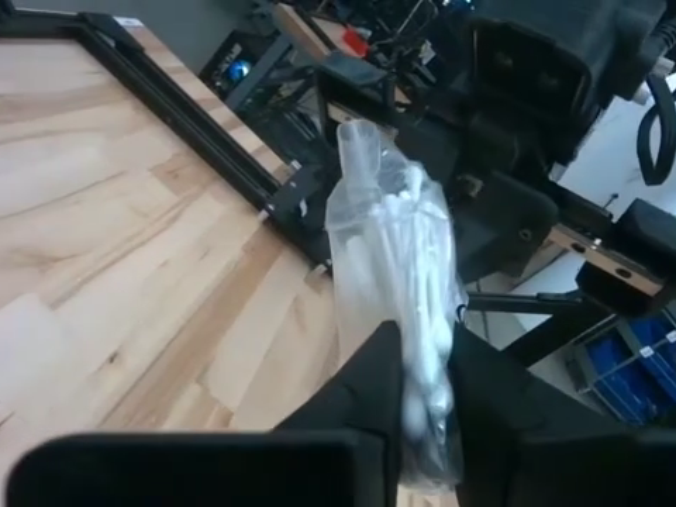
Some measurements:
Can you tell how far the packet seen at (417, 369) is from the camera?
That's 8.6 centimetres.
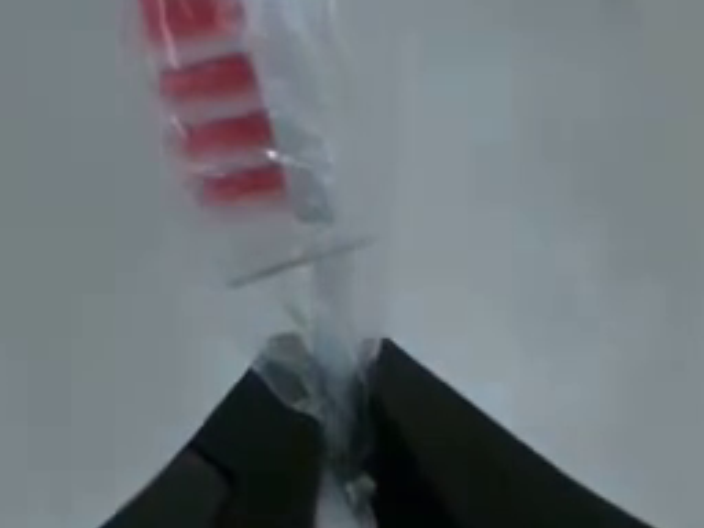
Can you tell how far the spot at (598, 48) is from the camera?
That's 13.6 centimetres.
